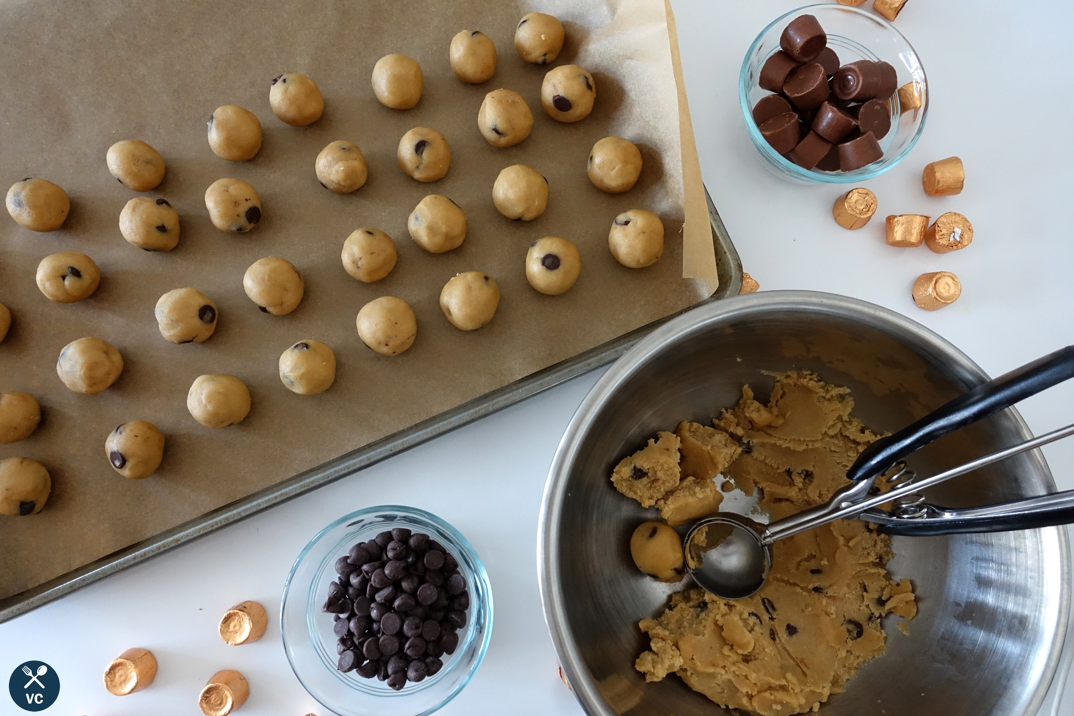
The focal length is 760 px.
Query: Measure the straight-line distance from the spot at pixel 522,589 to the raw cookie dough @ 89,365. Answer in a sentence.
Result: The segment joining the spot at pixel 522,589 and the raw cookie dough @ 89,365 has a length of 220 mm.
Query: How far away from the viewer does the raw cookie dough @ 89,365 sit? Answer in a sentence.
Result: By my estimate, the raw cookie dough @ 89,365 is 337 mm from the camera.
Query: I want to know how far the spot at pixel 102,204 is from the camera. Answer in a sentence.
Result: The camera is separated from the spot at pixel 102,204 by 365 mm.
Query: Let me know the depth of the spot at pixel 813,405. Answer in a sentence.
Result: The range from the camera to the spot at pixel 813,405 is 324 mm.
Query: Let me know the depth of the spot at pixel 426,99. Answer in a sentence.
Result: The spot at pixel 426,99 has a depth from the camera of 373 mm.
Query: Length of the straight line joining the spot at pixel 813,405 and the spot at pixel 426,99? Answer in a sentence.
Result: The distance from the spot at pixel 813,405 to the spot at pixel 426,99 is 233 mm.
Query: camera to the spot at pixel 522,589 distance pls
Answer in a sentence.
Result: The spot at pixel 522,589 appears at a camera distance of 354 mm.
